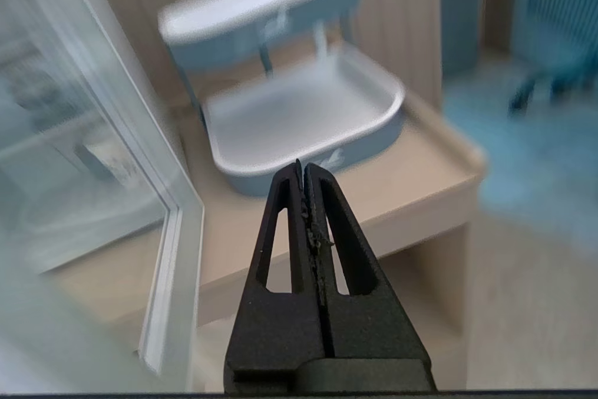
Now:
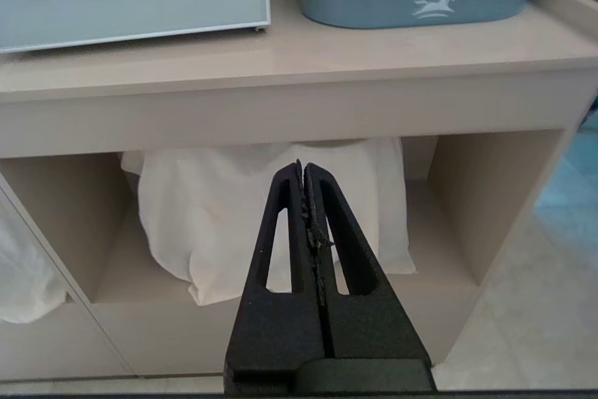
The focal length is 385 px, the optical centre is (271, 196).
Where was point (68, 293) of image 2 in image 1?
out of view
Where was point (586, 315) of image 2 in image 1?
[582, 298]
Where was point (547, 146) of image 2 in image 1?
[462, 234]
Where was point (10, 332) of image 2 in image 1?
out of view
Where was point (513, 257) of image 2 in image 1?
[499, 262]
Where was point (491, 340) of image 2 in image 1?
[503, 353]
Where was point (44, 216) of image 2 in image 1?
out of view
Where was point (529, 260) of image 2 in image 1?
[515, 259]
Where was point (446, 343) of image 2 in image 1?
[459, 380]
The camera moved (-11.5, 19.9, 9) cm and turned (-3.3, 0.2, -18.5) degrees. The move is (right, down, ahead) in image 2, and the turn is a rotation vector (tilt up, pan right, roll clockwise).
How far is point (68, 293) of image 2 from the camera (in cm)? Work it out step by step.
Match in image 1: out of view, so can't triangulate
Depth ≈ 80.2 cm
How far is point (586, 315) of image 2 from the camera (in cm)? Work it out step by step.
Match in image 1: (582, 298)
Lens distortion: small
With the camera's turn undone = (582, 298) rotated by (3.3, -0.2, 18.5) degrees = (530, 365)
Disparity in x = 530 - 586 = -56 px
Pixels from centre = 530 - 271 = 259 px
Depth = (focal length · move right - pixels from centre · move ahead) / disparity = (385 · (-11.5) - 259 · 9) / (-56) = (-4427.5 - 2331) / (-56) = -6758.5 / (-56) = 120.7 cm
